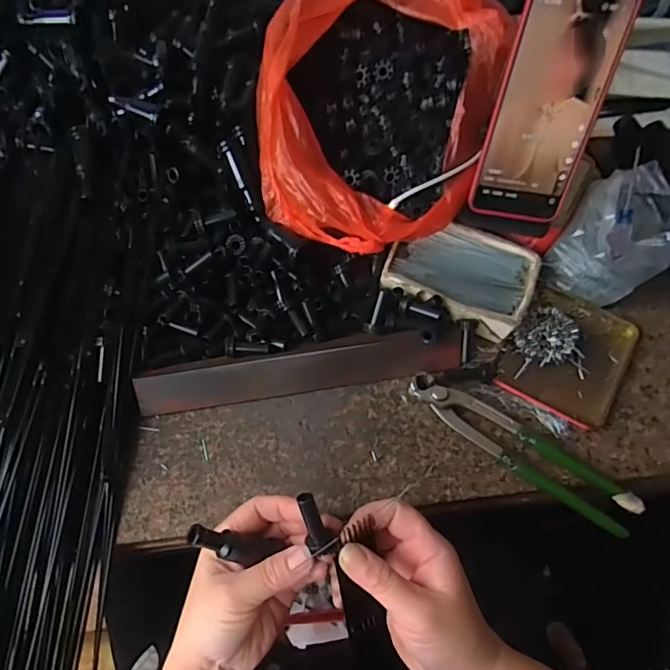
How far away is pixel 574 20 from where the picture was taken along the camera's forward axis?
0.421 meters

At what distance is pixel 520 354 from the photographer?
0.470 m

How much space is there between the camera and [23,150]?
18.83 inches

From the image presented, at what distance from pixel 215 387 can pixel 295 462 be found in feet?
0.313

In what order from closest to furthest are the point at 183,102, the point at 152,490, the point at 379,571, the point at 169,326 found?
the point at 379,571 → the point at 152,490 → the point at 169,326 → the point at 183,102

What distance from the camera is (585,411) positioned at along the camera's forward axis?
450 mm

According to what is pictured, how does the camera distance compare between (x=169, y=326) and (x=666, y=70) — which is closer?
(x=169, y=326)

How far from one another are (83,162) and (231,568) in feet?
1.275

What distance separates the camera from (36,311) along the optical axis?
397 millimetres

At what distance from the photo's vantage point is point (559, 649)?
0.487 m

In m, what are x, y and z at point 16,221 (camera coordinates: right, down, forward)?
(-0.283, -0.097, 0.420)

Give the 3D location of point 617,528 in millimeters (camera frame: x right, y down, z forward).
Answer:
(216, 155, 396)

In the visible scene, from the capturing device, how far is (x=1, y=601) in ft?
1.000

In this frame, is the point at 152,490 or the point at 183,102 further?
the point at 183,102

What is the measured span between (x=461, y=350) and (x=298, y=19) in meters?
0.323

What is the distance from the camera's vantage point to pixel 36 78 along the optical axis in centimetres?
52.4

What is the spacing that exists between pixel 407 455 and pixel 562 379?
160mm

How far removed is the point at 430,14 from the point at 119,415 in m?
0.430

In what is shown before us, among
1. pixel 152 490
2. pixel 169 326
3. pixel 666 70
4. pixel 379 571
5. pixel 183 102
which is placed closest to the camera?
pixel 379 571

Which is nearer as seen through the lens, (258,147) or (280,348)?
(280,348)

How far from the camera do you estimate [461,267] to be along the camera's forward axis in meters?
0.492

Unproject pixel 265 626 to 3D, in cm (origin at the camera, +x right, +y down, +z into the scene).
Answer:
(-4.6, 19.1, 29.5)

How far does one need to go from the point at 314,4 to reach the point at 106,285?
1.021 ft
